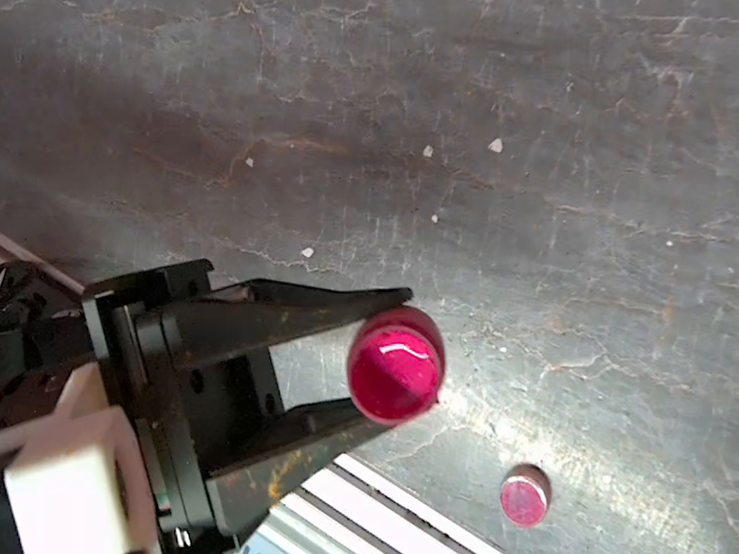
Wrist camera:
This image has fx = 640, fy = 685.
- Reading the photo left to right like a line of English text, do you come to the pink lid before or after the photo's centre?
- After
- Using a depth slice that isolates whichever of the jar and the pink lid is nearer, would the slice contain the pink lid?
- No
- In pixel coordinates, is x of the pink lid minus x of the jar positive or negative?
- Positive
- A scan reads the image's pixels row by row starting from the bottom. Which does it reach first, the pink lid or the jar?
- The pink lid
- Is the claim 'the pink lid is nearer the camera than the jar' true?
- No
